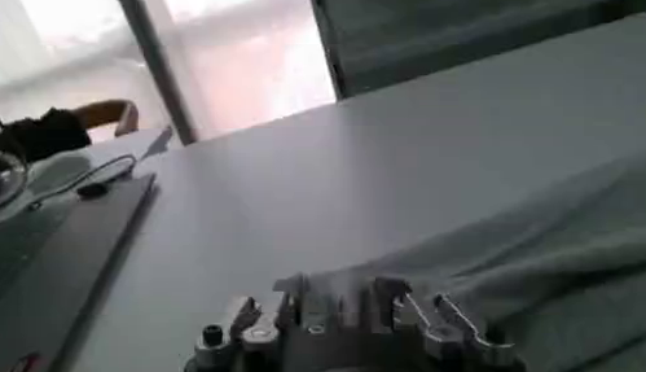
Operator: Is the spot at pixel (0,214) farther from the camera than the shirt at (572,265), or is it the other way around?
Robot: spot at pixel (0,214)
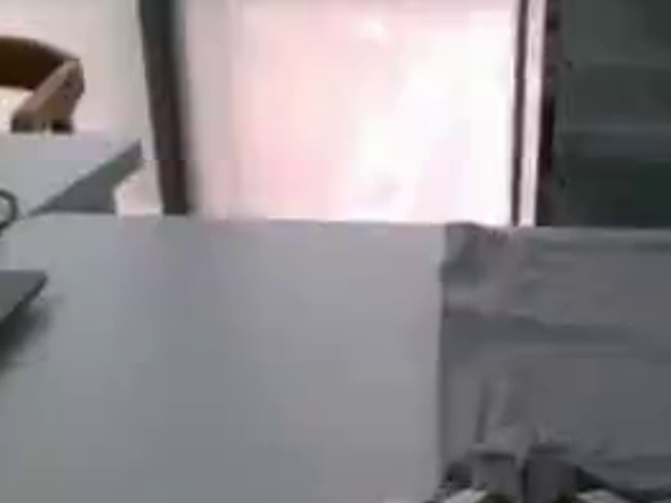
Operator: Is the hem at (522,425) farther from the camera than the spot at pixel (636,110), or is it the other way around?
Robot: spot at pixel (636,110)
